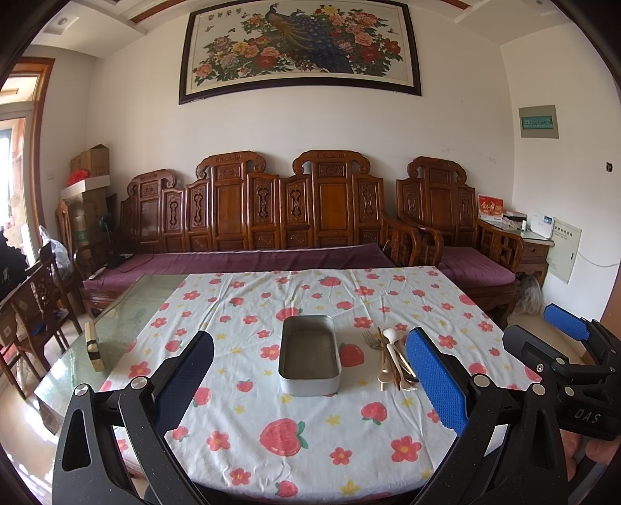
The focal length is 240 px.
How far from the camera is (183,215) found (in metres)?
1.555

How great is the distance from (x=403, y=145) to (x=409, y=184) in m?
0.294

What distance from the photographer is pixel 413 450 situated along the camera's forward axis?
0.284m

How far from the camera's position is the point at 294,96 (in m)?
1.356

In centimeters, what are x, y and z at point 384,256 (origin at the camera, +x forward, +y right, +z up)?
(137.0, 44.2, 4.7)

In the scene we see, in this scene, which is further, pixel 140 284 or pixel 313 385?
pixel 140 284

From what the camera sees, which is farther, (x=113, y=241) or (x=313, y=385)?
(x=113, y=241)

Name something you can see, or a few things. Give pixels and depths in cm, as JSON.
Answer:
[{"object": "strawberry-print cloth", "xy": [311, 439], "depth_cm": 32.9}, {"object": "empty metal tin", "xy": [309, 357], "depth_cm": 52.5}]

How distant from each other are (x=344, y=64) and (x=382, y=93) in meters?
0.350

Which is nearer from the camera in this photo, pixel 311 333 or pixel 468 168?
pixel 311 333

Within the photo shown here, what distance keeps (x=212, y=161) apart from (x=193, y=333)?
1325 mm

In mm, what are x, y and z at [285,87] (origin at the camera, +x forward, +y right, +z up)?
(1329, -170, 1230)

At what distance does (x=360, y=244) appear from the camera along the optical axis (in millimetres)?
1588

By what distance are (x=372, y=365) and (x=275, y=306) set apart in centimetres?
35.6

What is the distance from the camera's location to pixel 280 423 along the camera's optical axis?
14.17 inches

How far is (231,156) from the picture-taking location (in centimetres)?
147.2

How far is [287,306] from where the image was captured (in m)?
0.733

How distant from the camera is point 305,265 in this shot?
129.9cm
